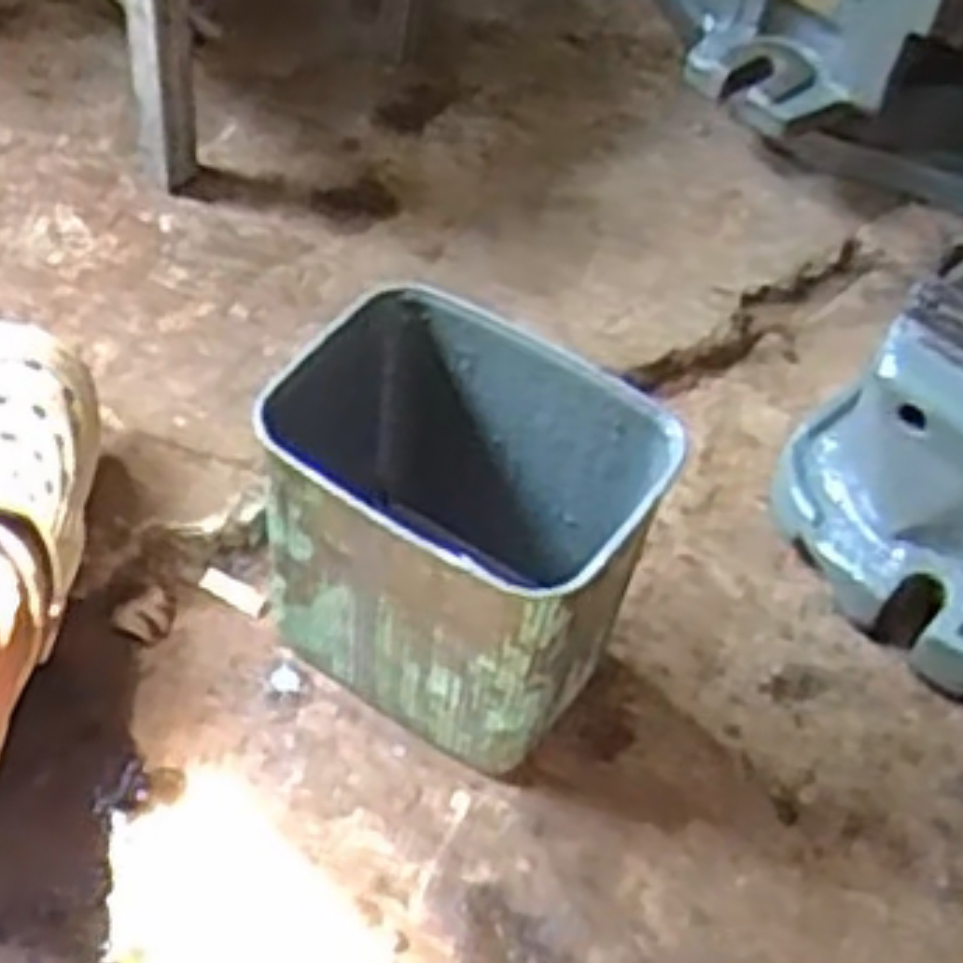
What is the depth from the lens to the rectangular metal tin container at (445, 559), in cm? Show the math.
Opposite edges: (254, 405), (627, 593)
Real size across the view ≈ 18.7 cm
Size in pixels = sqrt((627 - 254)^2 + (593 - 405)^2) = 418 px
Focal length ≈ 1570 px
Distance from the camera = focal length * real size / size in pixels = 1570 * 18.7 / 418 = 70.2 cm
